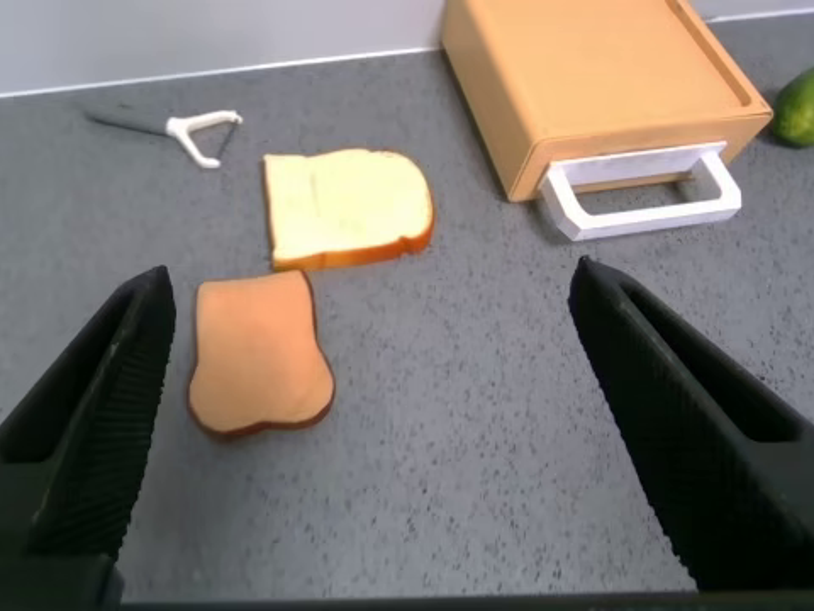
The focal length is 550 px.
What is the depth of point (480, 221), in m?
0.46
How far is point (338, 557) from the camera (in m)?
0.33
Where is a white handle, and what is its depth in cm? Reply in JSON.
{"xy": [696, 158], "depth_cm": 43.7}
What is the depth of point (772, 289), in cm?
43.0
